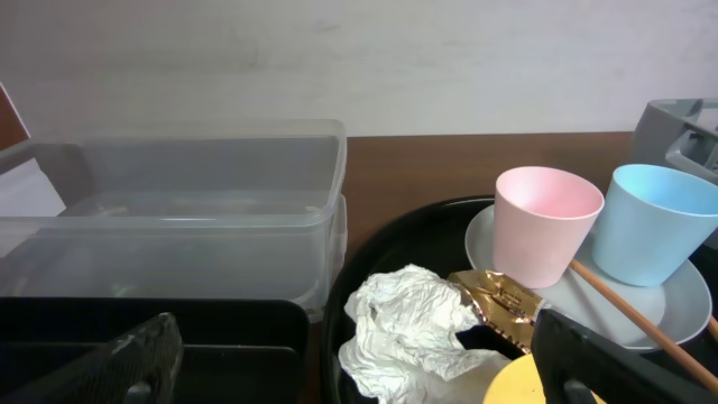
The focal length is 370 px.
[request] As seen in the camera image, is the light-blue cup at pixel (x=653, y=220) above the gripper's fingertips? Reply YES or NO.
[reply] YES.
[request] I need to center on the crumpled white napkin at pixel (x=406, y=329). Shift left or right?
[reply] The crumpled white napkin at pixel (x=406, y=329)? right.
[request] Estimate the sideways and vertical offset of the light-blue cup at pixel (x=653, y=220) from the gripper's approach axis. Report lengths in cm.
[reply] In the gripper's own frame, pointing the fingers straight at the light-blue cup at pixel (x=653, y=220) calls for a shift of 21.9 centimetres right and 5.7 centimetres down.
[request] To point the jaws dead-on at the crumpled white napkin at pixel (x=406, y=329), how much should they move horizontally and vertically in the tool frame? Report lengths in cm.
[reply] The gripper should go 3.3 centimetres right and 11.7 centimetres down.
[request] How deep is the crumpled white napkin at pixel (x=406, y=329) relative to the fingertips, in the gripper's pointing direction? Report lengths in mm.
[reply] 117 millimetres.
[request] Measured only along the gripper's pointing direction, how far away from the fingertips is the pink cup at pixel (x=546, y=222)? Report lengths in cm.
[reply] About 16.0 centimetres, forward only.
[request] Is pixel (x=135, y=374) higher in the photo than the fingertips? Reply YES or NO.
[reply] NO.
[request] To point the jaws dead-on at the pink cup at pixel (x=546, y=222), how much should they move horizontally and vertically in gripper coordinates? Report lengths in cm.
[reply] In the tool frame, pointing the fingers straight at the pink cup at pixel (x=546, y=222) calls for a shift of 13.7 centimetres right and 5.7 centimetres down.
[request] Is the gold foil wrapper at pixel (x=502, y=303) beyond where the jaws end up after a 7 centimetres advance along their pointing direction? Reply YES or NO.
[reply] YES
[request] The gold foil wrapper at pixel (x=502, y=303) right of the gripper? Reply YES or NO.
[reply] YES
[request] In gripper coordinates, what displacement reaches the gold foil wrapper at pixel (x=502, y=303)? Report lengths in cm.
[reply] The hand-frame displacement from the fingertips to the gold foil wrapper at pixel (x=502, y=303) is 10.5 centimetres right, 11.0 centimetres down and 13.5 centimetres forward.
